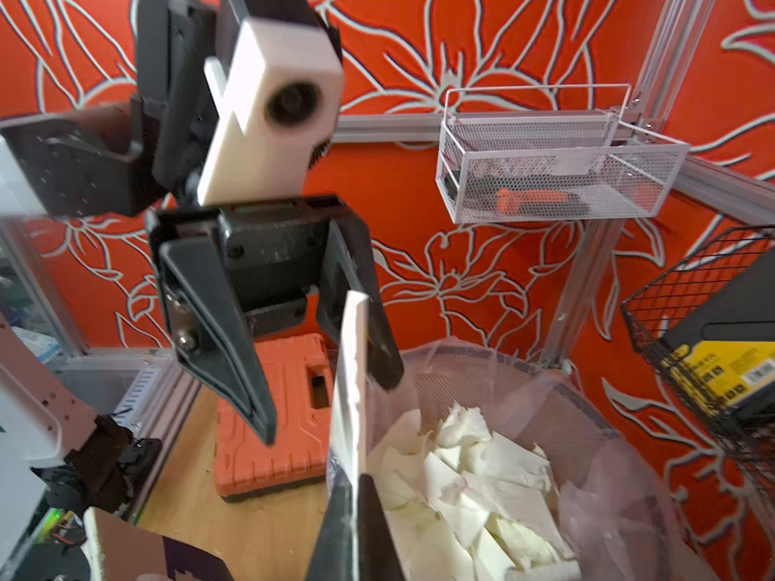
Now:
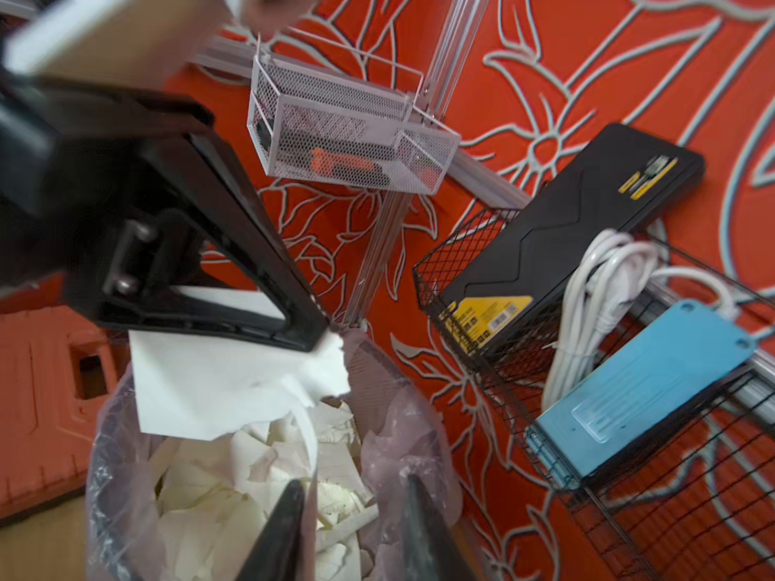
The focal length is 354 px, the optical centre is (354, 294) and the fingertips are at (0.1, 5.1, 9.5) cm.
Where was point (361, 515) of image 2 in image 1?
[558, 568]
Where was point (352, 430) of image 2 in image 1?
[548, 477]
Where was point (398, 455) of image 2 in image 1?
[604, 514]
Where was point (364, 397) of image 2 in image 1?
[562, 444]
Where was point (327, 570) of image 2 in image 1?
out of view
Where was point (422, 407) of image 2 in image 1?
[637, 467]
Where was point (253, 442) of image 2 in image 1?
[443, 466]
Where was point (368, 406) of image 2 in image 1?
[567, 455]
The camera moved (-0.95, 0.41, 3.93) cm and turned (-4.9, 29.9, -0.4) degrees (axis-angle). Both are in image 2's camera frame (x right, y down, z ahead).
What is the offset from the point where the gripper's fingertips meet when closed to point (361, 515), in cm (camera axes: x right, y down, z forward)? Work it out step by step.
In image 1: (558, 568)
Lens distortion: small
Corrected for the turn = (558, 568) rotated by (4.9, -29.9, 0.4) degrees = (348, 492)
Shift in y = 492 - 515 = -23 px
Pixels from centre = 492 - 294 = 198 px
Depth = (focal length × move down - pixels from centre × move ahead) / shift = (354 × 0.41 - 198 × 3.93) / (-23) = (145.14 - 778.14) / (-23) = -633 / (-23) = 27.5 cm
Right of the camera ≈ 0.5 cm
Down from the camera ≈ 16.0 cm
From the fingertips = (right, down, depth) - fingertips = (0.5, 16.0, 27.5) - (0.1, 5.1, 9.5) = (0.4, 10.9, 18.0) cm
Between the fingers? no
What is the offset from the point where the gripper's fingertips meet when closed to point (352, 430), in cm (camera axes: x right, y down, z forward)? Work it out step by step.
In image 1: (548, 477)
Lens distortion: small, but non-square pixels can throw off triangulation
Depth ≈ 34.5 cm
Right of the camera ≈ -0.2 cm
Down from the camera ≈ 12.4 cm
From the fingertips = (right, down, depth) - fingertips = (-0.2, 12.4, 34.5) - (0.1, 5.1, 9.5) = (-0.3, 7.3, 25.0) cm
Between the fingers? no
